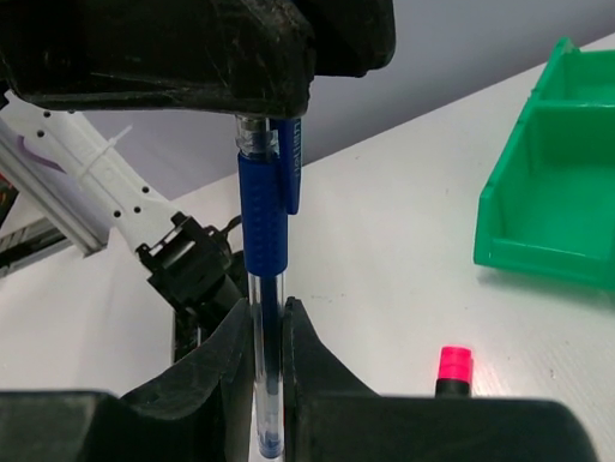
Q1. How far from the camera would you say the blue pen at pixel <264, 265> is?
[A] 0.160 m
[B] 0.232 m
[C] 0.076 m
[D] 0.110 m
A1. [D]

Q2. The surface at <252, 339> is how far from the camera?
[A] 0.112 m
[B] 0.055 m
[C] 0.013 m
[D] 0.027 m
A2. [A]

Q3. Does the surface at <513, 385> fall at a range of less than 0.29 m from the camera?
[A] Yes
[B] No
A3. [B]

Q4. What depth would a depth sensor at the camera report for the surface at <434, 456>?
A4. 0.031 m

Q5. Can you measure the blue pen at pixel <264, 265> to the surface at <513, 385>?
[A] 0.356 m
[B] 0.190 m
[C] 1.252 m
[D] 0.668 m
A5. [A]

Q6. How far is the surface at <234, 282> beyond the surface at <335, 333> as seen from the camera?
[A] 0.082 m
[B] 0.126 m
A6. [A]

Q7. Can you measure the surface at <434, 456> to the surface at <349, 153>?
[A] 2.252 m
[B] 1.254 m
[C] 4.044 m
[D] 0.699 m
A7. [D]

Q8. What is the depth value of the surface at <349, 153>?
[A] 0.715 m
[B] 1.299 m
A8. [A]

